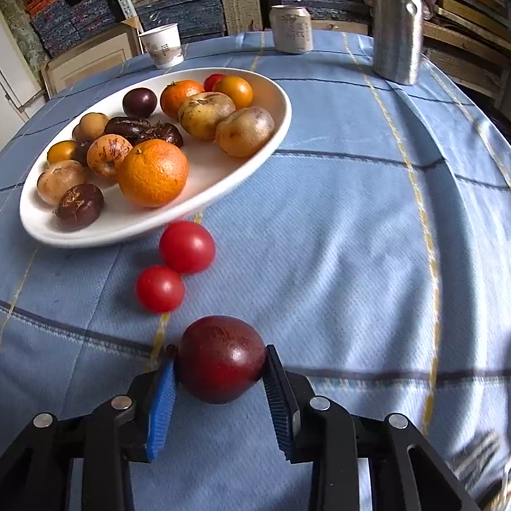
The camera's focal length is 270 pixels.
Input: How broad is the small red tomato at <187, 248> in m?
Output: Roughly 0.030 metres.
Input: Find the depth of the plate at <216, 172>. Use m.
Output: Roughly 0.181 metres.
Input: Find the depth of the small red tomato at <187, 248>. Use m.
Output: Roughly 0.138 metres.
